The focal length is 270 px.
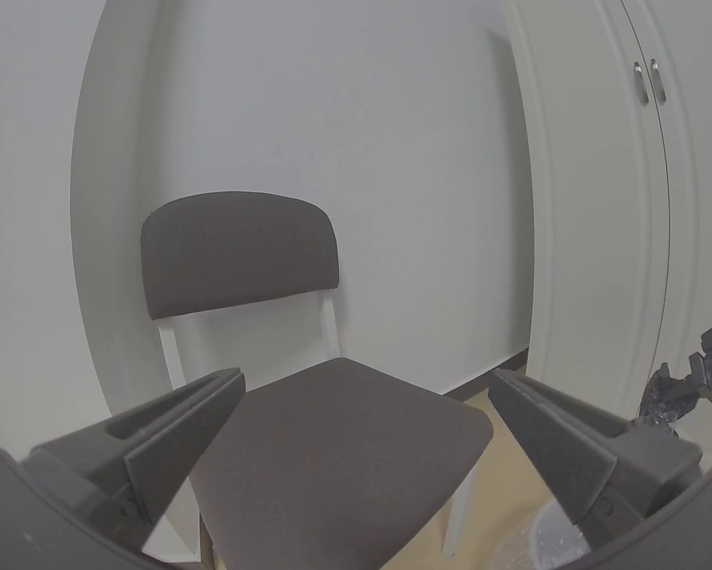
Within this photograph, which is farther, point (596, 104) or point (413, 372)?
point (413, 372)

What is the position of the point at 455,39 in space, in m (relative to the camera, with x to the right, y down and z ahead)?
(0.384, -0.926, 0.734)

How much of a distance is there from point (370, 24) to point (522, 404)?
39.01 inches

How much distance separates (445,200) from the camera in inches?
32.52

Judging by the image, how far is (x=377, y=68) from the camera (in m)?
0.643

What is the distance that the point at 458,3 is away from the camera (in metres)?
0.710

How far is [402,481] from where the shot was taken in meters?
0.283

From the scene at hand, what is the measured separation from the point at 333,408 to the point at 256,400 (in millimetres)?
139

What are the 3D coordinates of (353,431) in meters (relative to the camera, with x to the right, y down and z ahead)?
(-0.005, 0.214, 0.376)

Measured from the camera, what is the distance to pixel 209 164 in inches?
20.89

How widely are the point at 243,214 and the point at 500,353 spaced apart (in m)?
1.146

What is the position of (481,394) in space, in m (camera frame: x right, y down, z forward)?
(0.525, 0.482, 1.068)

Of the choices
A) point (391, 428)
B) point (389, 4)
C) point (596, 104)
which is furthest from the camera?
point (389, 4)

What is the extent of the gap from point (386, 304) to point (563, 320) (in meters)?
0.549

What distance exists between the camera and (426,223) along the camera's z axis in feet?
2.650

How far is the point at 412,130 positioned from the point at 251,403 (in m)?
0.817

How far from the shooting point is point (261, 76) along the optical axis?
20.75 inches

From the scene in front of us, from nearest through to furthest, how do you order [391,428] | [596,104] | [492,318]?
[391,428] → [596,104] → [492,318]

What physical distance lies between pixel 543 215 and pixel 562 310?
29.4cm

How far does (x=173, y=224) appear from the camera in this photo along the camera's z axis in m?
0.375

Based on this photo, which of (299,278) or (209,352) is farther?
(209,352)

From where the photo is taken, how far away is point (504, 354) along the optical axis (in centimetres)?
112.2

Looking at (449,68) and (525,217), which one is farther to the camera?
(525,217)
